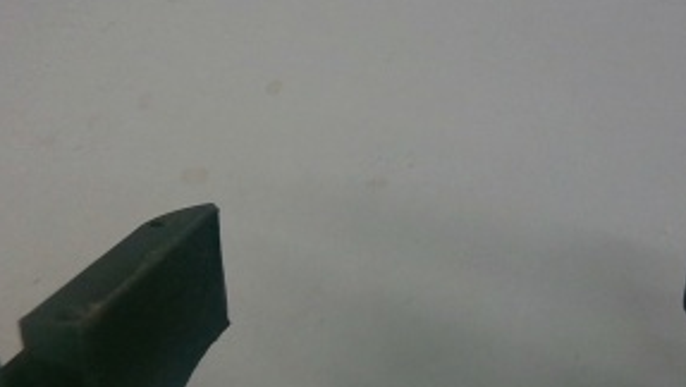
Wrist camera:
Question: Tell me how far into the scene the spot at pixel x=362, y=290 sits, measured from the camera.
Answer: 14.3 centimetres.

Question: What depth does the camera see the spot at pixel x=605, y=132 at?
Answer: 15.8 centimetres.

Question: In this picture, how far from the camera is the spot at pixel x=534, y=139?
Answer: 16.2 centimetres.

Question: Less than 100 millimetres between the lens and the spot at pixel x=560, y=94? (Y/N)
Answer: N.

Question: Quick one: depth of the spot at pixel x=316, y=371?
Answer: 13.3 centimetres.

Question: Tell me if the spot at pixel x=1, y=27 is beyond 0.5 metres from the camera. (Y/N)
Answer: N.

